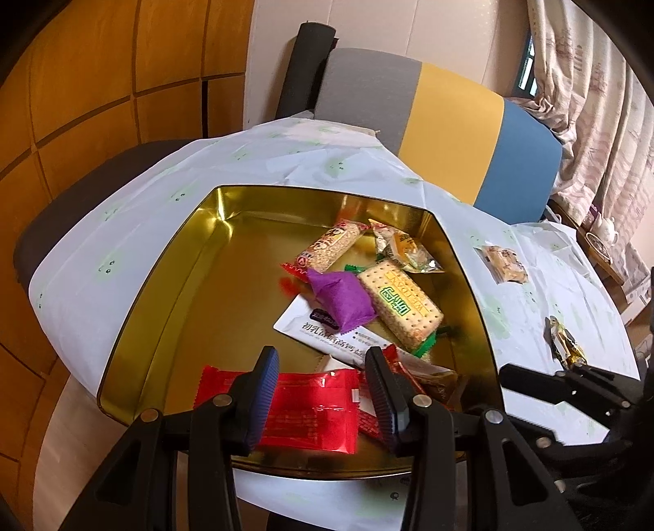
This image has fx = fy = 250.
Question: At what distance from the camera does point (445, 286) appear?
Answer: 10 inches.

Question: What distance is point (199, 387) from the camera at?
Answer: 6 inches.

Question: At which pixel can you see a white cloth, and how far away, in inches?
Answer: (123, 204), 12 inches

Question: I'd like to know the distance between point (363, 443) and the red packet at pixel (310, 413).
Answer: 2 inches.

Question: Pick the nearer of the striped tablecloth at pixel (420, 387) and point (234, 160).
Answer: Can't see any striped tablecloth.

